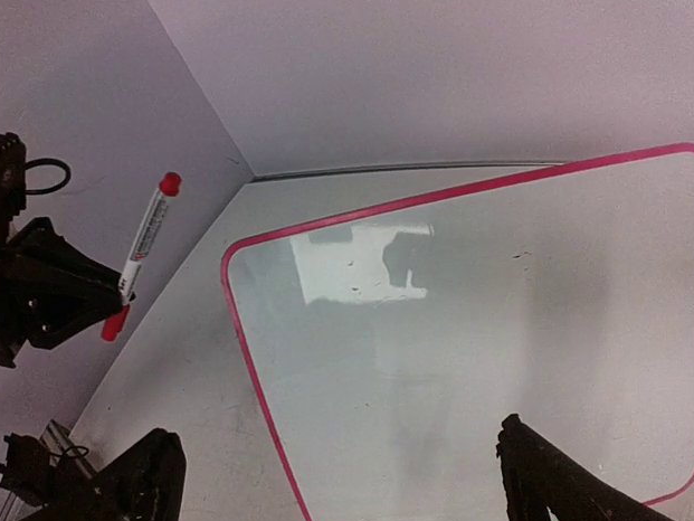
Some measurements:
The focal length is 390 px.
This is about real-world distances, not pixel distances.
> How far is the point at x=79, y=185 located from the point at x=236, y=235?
33.7 centimeters
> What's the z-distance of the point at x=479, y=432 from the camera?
23.6 centimeters
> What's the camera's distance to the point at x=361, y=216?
23.0 centimeters
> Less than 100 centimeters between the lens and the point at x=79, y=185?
Yes
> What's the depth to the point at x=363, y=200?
67.8 centimeters
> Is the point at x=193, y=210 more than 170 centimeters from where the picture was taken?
No
